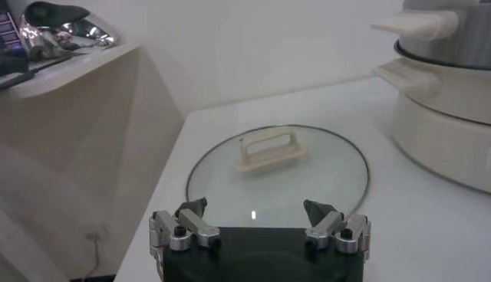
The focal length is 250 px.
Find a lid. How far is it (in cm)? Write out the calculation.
Location: (278, 165)
Opposite edges: (189, 176), (369, 176)
Apparent size = 369 - 189 = 180 px
Physical size ≈ 28.2 cm
Depth = focal length · physical size / apparent size = 250 · 28.2 / 180 = 39.2 cm
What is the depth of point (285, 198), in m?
0.353
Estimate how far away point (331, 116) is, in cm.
51.9
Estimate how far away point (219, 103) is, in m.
0.684
